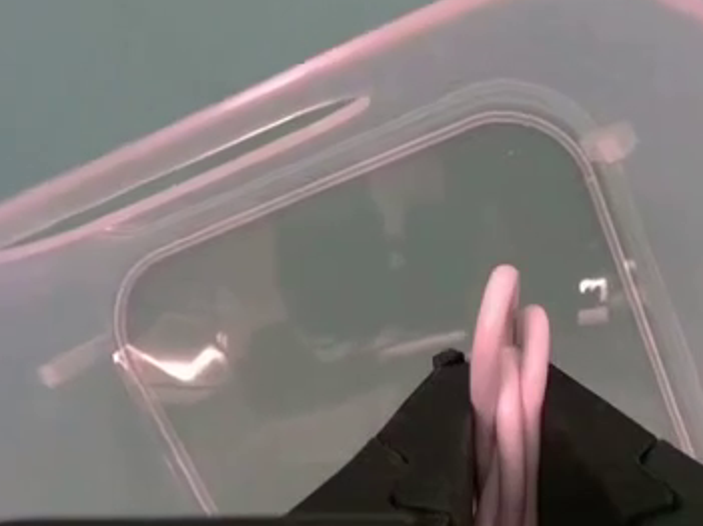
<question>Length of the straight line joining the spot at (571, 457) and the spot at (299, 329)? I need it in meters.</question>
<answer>0.094 m</answer>
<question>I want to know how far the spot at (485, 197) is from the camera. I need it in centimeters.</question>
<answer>14.7 cm</answer>
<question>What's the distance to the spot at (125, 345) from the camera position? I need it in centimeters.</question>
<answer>16.7 cm</answer>
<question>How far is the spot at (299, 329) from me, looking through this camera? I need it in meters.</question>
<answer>0.160 m</answer>
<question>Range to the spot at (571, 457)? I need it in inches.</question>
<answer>2.9 in</answer>
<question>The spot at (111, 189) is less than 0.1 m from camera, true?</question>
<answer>No</answer>
